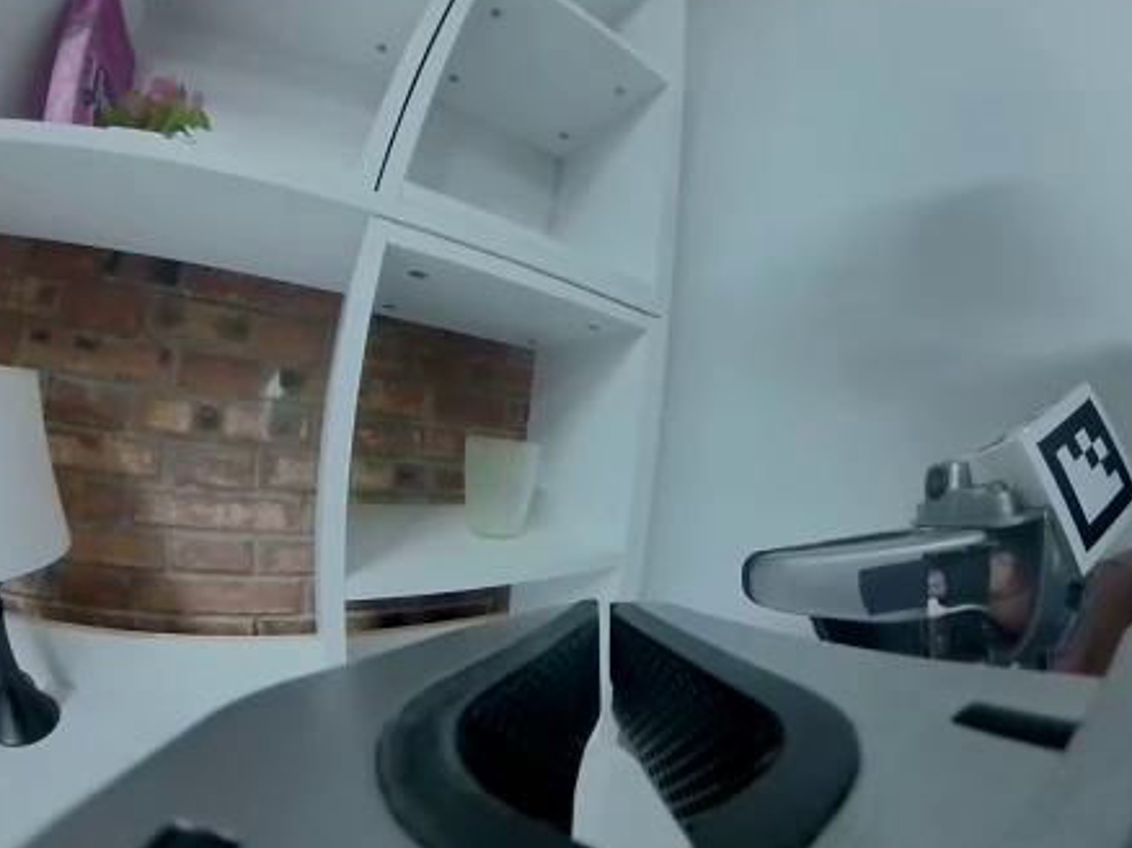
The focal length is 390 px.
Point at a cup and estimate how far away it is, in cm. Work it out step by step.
Position in the image: (502, 484)
Endpoints: (466, 487), (536, 487)
Span in the image = 536 - 466 = 70 px
Real span ≈ 6.7 cm
Distance = focal length × real span / span in the image = 390 × 6.7 / 70 = 37.3 cm
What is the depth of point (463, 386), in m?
0.587
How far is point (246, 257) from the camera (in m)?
0.293
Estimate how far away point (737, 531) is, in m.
0.498
